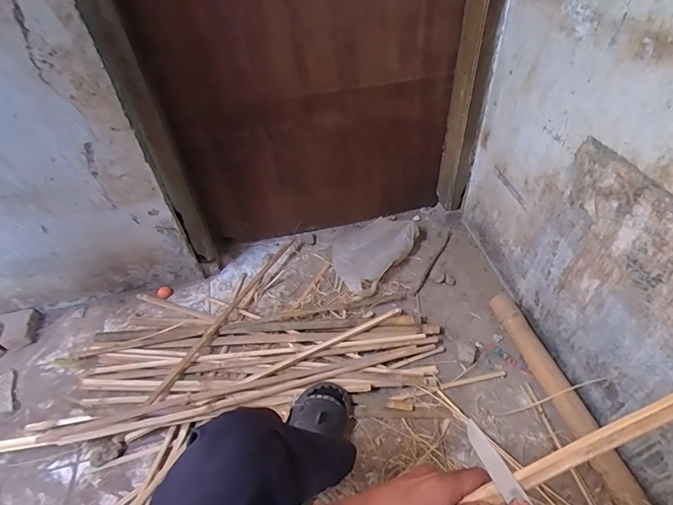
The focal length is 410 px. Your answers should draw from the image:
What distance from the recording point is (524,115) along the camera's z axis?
0.996 m

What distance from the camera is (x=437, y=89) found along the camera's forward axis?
122.9 centimetres

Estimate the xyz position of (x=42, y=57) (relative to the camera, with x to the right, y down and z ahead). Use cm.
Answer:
(-61.7, -41.3, 92.4)

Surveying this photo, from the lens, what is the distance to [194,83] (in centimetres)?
105.1

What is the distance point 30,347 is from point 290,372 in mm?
832

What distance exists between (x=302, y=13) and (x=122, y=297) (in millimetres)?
1037

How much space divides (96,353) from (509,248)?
4.137ft

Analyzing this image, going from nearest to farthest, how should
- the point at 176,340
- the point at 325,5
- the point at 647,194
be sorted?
the point at 647,194
the point at 325,5
the point at 176,340

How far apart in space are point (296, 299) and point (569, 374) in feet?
2.681

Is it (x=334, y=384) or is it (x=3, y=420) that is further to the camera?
(x=3, y=420)

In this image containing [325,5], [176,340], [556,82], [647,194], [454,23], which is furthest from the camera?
[176,340]

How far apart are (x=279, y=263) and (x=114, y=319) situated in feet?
1.775

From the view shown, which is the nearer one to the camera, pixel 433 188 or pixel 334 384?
pixel 334 384

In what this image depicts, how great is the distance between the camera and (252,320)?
124.4cm

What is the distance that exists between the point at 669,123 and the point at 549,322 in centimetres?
60.4

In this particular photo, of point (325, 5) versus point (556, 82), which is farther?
point (325, 5)

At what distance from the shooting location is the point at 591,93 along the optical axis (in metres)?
0.782

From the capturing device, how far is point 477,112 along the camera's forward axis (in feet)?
3.891

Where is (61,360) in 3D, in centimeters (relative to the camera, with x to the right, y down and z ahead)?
(-79.4, 31.3, 126.8)

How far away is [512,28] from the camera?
38.77 inches

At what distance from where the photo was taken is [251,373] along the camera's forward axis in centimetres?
112.5

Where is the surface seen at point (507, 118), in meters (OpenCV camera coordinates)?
(0.471, -0.369, 1.078)

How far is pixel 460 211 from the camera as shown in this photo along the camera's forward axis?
1.466 meters
